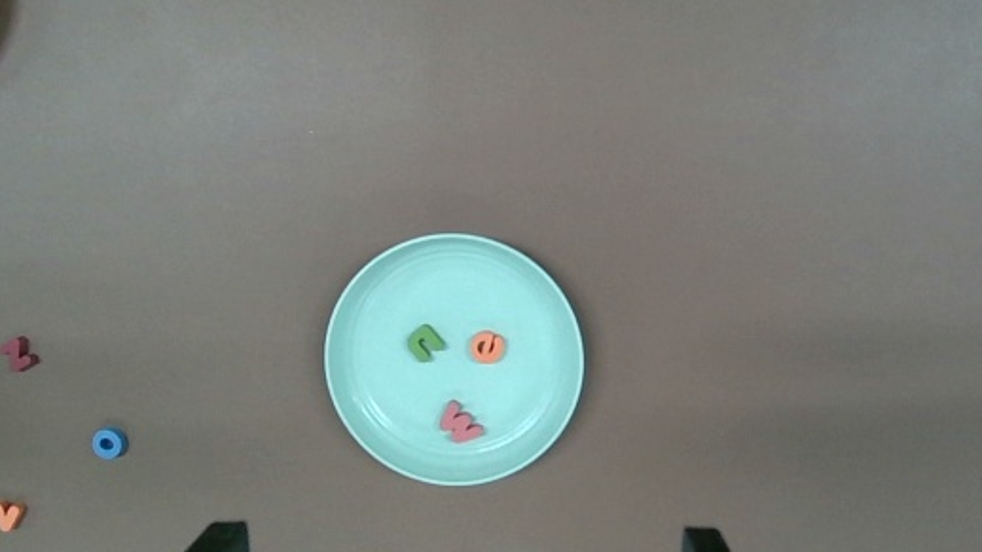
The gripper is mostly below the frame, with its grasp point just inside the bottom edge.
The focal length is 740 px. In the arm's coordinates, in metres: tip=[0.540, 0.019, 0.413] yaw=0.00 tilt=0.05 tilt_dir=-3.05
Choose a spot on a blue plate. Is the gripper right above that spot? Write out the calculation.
Blue plate: pixel (459, 283)
Where the gripper would land: (527, 289)
Error right in the picture ≈ -0.053 m
Error up in the picture ≈ 0.005 m
Picture right, in the arm's axes = (cos(yaw), sin(yaw)) = (cos(0.00), sin(0.00)) = (1.000, 0.000)
Picture up, in the arm's axes = (-sin(yaw), cos(yaw)) = (0.000, 1.000)
Move = error right × picture right + error up × picture up = -0.053 × (1.000, 0.000) + 0.005 × (0.000, 1.000) = (-0.053, 0.005) m
Target = tip + move = (0.540, 0.019) + (-0.053, 0.005) = (0.487, 0.024) m
Length of the move = √((-0.053)² + 0.005²) = 0.053 m
Lined up (within 0.02 m)? 0.053 ≥ 0.02, so no
